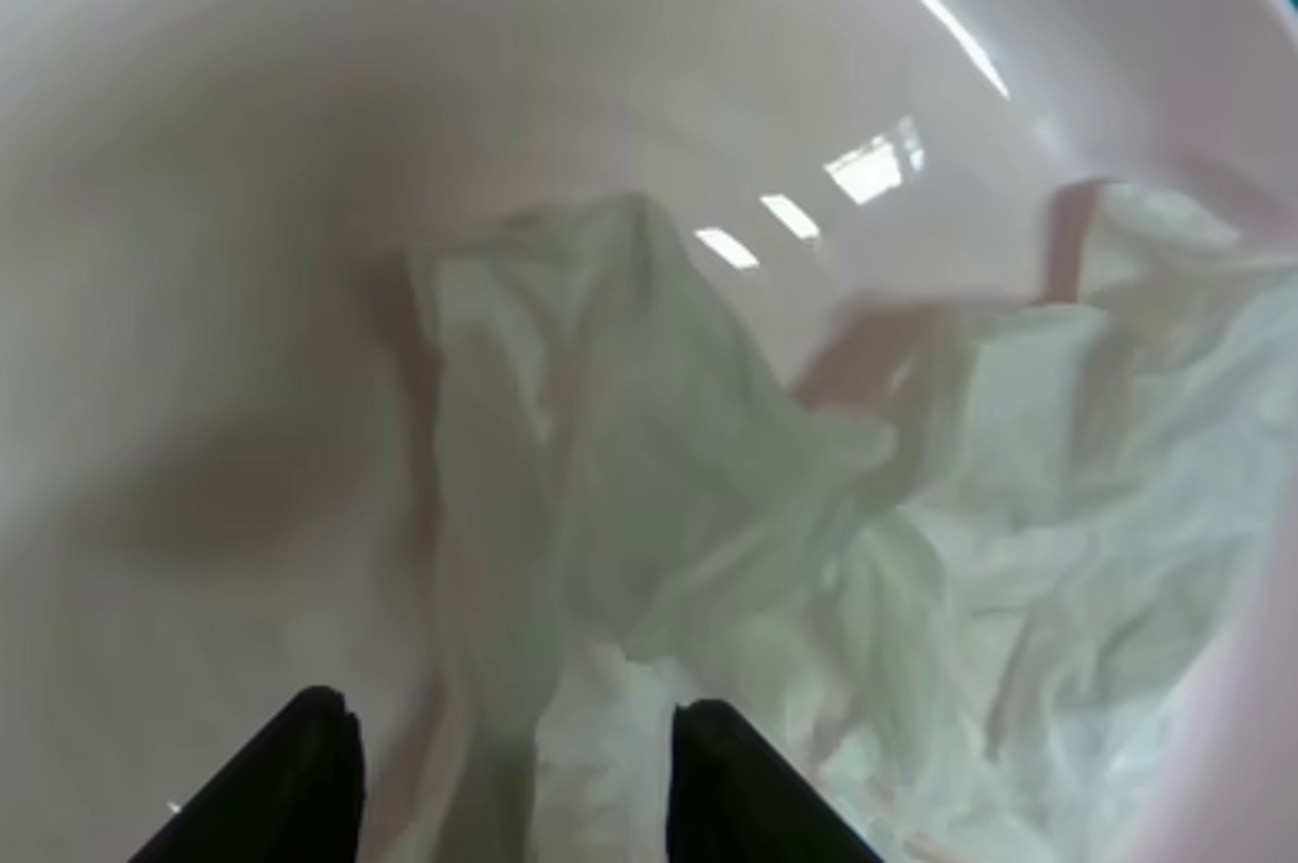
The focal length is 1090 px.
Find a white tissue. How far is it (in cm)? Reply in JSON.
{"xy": [941, 573], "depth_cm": 10.9}
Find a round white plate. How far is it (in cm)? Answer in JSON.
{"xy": [108, 35], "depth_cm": 11.2}
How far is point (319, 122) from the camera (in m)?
0.115
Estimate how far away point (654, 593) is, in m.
0.103
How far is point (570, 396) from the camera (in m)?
0.103
